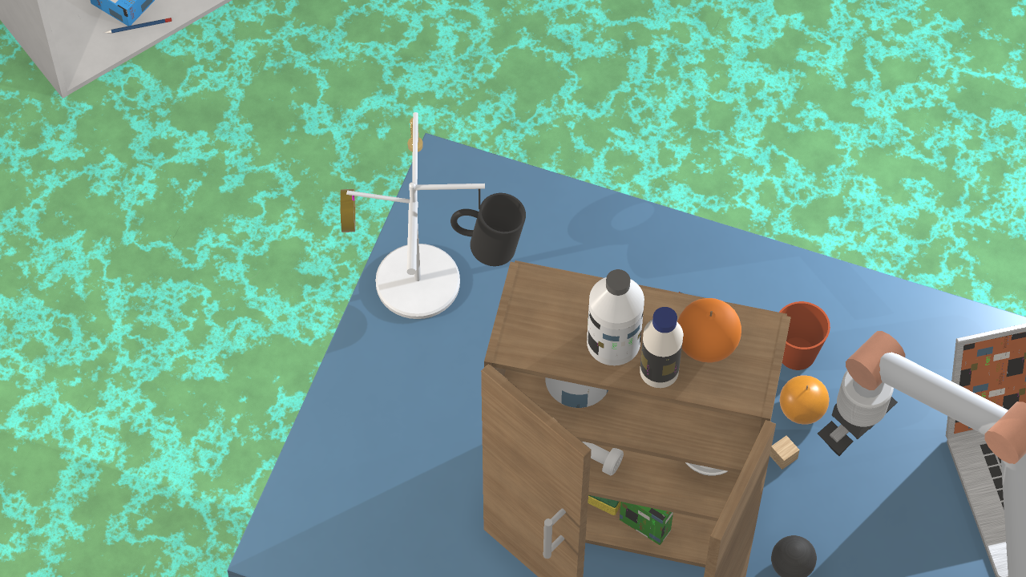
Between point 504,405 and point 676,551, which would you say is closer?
point 504,405

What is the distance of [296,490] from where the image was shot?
3.79 meters

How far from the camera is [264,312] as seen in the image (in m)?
4.71

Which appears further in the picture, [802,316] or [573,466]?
[802,316]

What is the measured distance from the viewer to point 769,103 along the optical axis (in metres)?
4.93

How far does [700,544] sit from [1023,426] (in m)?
0.64

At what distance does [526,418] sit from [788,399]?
1.993 feet

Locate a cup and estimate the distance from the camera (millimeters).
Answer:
(804,334), 3907 millimeters

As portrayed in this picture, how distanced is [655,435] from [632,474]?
0.532ft

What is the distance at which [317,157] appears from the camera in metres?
4.87

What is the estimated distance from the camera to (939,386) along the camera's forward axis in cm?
333.6

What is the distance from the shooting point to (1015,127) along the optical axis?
490.9 centimetres

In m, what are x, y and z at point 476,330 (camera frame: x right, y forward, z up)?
(-0.055, 3.925, -0.063)

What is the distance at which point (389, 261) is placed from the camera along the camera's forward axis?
3969 millimetres

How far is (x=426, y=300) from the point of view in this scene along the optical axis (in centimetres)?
393.5

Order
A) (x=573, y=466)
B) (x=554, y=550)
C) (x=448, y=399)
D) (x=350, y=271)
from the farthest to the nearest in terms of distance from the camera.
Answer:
(x=350, y=271)
(x=448, y=399)
(x=554, y=550)
(x=573, y=466)

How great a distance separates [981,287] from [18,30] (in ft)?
6.09

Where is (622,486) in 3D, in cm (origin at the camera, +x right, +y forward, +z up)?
(15.1, 360.9, -27.3)

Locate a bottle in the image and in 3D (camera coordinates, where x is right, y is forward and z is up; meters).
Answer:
(661, 349), at (0.184, 3.239, -0.075)
